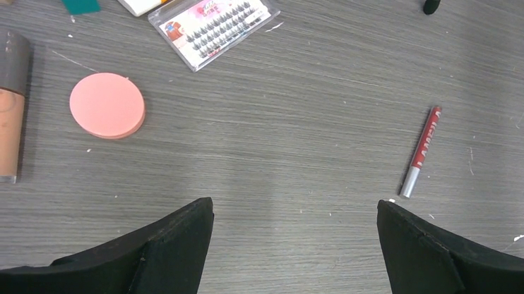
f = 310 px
Operator: From the camera's view, compared with the grey cap at pixel (15,49), is the pink round compact right or left?
Robot: right
Operator: To get the pink round compact onto the grey cap at pixel (15,49), is the required image direction down or up?
Robot: up
